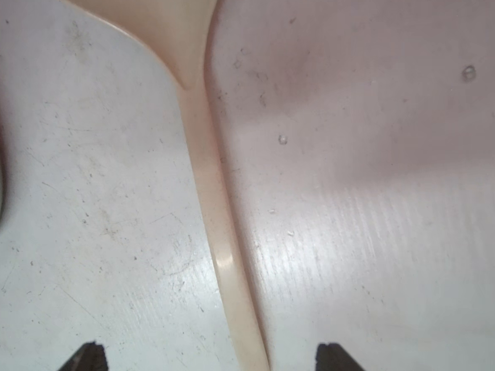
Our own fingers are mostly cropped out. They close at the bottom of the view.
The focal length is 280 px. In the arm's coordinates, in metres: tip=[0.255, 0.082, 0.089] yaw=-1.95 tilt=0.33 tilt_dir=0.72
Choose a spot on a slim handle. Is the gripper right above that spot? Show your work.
Slim handle: pixel (220, 232)
Where the gripper would land: (259, 244)
Gap right in the image ≈ -0.022 m
Gap up in the image ≈ 0.007 m
Image right, in the arm's axes = (cos(yaw), sin(yaw)) = (cos(-1.95), sin(-1.95)) = (-0.370, -0.929)
Image up, in the arm's axes = (-sin(yaw), cos(yaw)) = (0.929, -0.370)
Move = gap right * image right + gap up * image up = -0.022 * (-0.370, -0.929) + 0.007 * (0.929, -0.370) = (0.015, 0.018) m
Goal = tip + move = (0.255, 0.082) + (0.015, 0.018) = (0.270, 0.100) m
Distance to move = sqrt(0.015^2 + 0.018^2) = 0.023 m
Lined up (within 0.02 m)? 0.023 >= 0.02, so no
